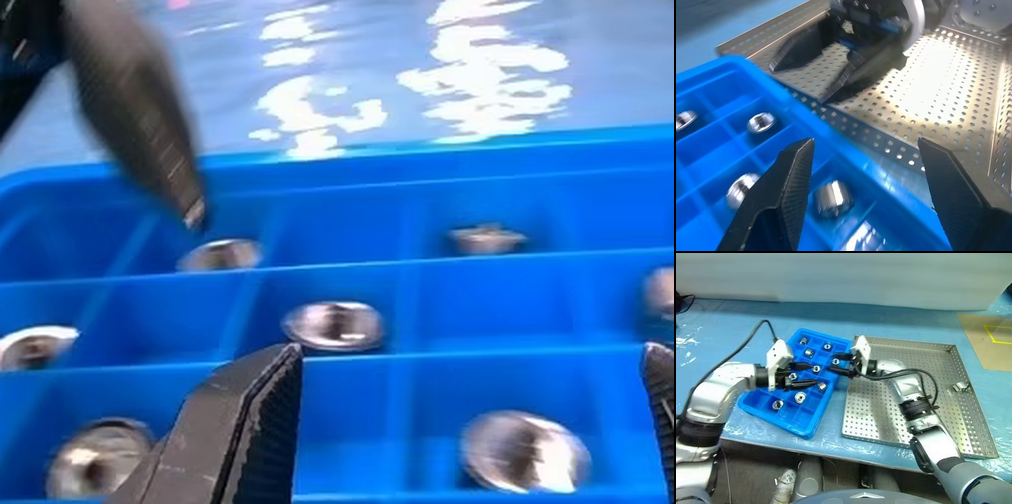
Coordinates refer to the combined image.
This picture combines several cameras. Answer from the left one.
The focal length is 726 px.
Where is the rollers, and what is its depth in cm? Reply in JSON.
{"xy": [520, 449], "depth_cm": 18.3}
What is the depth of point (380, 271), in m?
0.24
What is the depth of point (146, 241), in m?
0.27
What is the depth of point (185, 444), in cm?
7.3
